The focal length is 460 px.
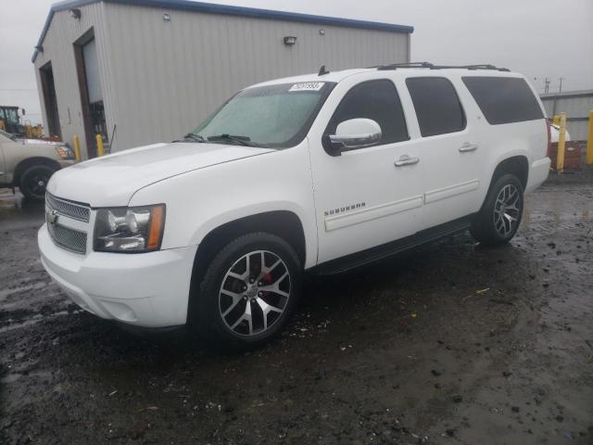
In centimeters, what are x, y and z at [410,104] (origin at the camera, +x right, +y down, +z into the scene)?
(100, -104, 406)

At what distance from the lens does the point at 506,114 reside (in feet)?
16.3

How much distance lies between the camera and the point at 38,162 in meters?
9.81

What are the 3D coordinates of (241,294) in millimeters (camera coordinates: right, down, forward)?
(-364, 474, 3057)

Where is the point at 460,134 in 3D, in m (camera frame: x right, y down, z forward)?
(1.55, -0.83, 4.39)

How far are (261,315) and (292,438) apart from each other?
99 cm

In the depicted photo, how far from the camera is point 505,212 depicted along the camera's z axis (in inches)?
203

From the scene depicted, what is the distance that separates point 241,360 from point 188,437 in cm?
77

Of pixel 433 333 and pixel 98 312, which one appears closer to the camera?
pixel 98 312

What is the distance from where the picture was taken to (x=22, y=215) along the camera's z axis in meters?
8.52

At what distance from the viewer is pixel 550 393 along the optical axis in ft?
8.49

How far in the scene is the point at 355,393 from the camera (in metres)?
2.64

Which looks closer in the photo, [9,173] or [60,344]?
[60,344]

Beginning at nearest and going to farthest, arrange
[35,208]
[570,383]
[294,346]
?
[570,383] → [294,346] → [35,208]

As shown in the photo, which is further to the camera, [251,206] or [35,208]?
[35,208]

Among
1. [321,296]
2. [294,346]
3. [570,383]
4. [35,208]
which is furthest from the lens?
[35,208]

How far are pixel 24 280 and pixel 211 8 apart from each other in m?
8.83

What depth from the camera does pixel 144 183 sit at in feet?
8.89

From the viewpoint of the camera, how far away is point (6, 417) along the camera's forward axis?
2527 mm

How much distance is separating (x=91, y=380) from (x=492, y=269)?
3686mm

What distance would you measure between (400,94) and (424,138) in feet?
1.45

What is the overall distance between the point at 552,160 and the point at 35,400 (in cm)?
1192

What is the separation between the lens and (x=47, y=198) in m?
3.39
